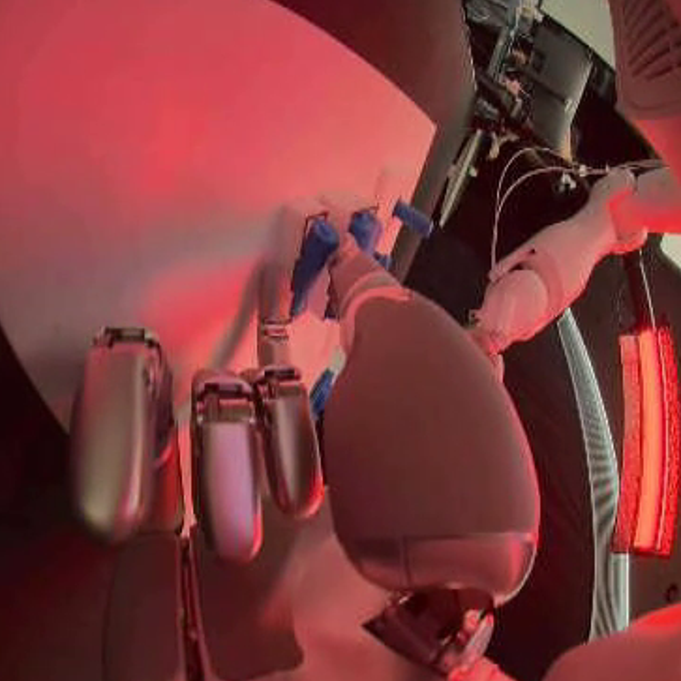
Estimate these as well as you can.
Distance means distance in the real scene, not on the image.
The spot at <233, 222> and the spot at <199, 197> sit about 20 mm from each other.
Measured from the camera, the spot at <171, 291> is 79 mm away.
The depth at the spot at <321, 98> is 97 mm.
